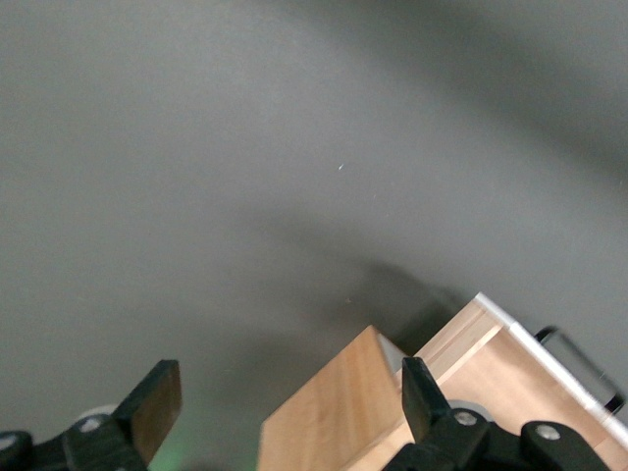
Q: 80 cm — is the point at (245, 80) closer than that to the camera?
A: yes
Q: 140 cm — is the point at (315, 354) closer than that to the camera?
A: yes
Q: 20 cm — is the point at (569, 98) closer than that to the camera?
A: no
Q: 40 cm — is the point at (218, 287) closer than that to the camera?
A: no
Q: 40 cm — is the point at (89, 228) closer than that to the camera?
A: no
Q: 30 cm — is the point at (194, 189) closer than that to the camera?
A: no
